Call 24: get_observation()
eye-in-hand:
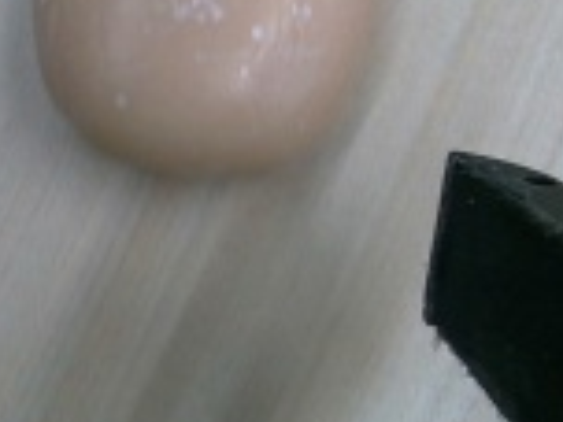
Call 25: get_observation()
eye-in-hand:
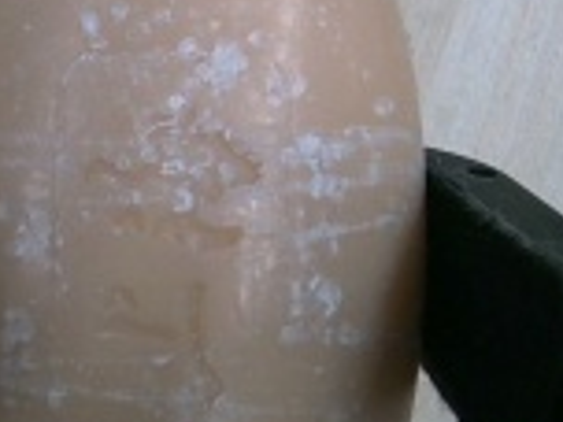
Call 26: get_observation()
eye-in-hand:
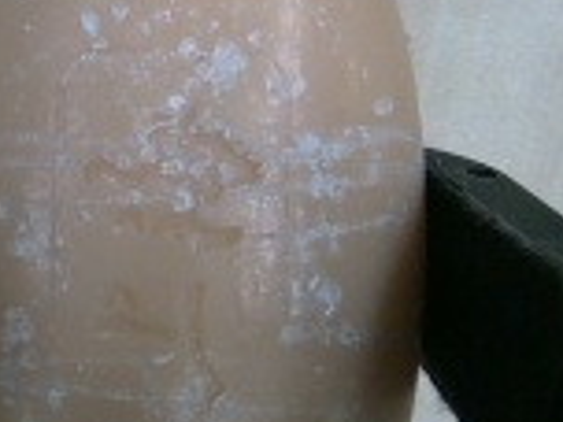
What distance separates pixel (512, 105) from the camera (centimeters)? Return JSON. {"estimate_cm": 17.4}
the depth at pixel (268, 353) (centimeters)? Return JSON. {"estimate_cm": 7.7}
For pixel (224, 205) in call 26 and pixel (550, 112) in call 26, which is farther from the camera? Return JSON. {"estimate": "pixel (550, 112) in call 26"}
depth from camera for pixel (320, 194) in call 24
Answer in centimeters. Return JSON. {"estimate_cm": 15.1}
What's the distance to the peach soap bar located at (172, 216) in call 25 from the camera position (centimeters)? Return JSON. {"estimate_cm": 7.3}
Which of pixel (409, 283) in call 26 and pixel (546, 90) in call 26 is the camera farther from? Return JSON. {"estimate": "pixel (546, 90) in call 26"}
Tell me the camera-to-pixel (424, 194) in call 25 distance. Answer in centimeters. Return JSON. {"estimate_cm": 9.1}
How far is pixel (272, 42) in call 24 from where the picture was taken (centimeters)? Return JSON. {"estimate_cm": 12.6}
